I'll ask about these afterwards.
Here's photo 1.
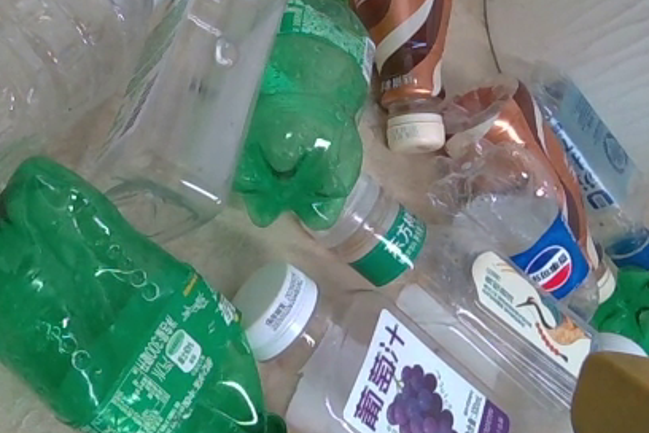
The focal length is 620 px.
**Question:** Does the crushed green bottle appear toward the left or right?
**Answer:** left

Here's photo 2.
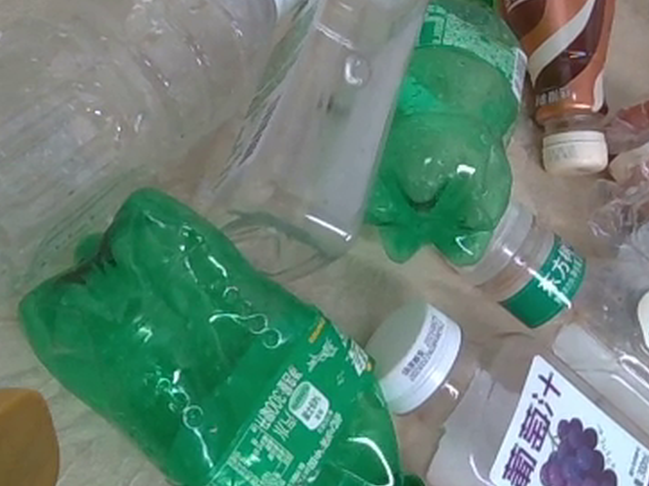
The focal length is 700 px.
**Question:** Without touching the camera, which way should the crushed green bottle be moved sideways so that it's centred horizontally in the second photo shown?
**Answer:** left

